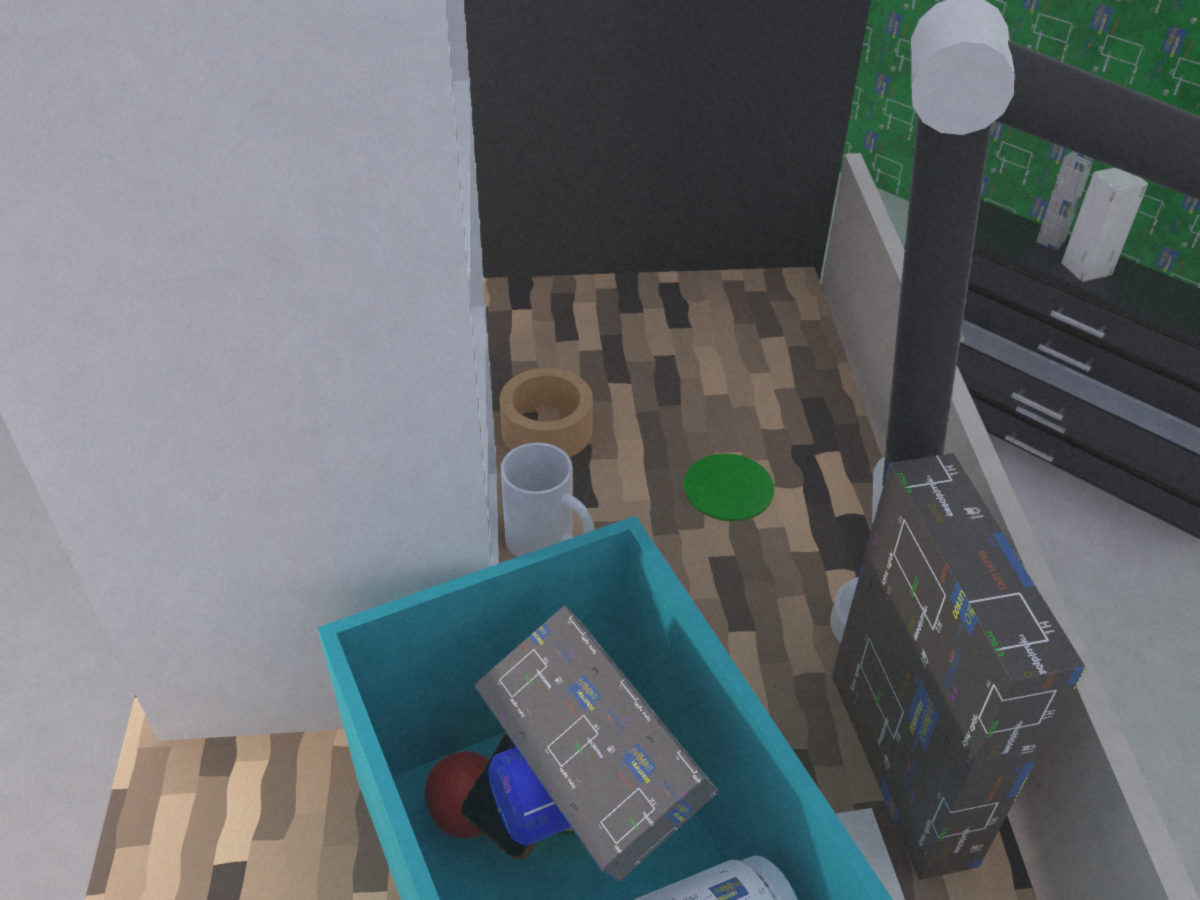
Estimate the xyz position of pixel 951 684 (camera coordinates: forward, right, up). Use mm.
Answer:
(826, 252, -168)

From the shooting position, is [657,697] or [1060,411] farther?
[1060,411]

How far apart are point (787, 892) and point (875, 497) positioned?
1.149 feet

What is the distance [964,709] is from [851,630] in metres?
0.203

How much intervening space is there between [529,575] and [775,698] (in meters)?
0.302

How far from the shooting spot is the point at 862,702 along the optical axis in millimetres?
1007

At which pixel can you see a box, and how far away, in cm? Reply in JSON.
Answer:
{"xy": [594, 744], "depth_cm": 79.3}

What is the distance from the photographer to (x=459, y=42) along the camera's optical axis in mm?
901

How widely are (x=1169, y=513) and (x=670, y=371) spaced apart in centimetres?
149.3

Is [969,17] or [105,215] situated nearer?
[105,215]

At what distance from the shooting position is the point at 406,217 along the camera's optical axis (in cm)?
66.5

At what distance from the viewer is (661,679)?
3.124 feet

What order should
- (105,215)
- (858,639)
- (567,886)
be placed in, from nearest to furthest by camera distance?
(105,215) < (567,886) < (858,639)

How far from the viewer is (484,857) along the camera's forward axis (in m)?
0.944

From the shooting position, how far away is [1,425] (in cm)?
257.1

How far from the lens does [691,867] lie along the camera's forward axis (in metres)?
0.941

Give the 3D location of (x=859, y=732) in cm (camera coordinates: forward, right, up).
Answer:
(102.5, 23.1, -25.1)

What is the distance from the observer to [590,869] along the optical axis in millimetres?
938
